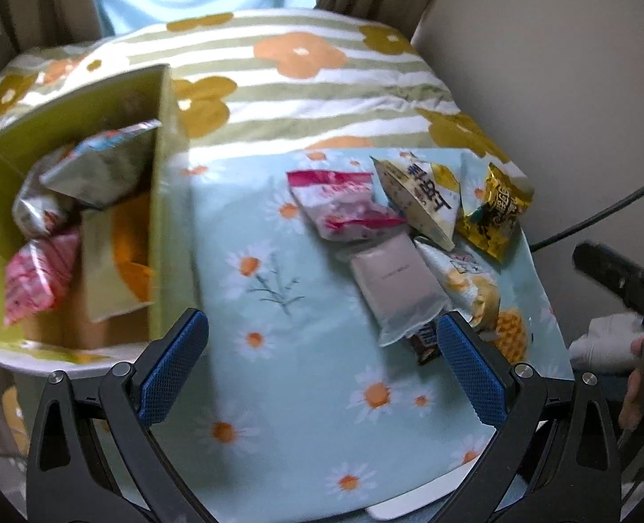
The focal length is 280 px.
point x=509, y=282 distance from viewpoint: 31.7 cm
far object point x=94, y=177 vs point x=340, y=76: point x=340, y=76
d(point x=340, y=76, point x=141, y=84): 64.1 cm
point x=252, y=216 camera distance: 28.5 cm
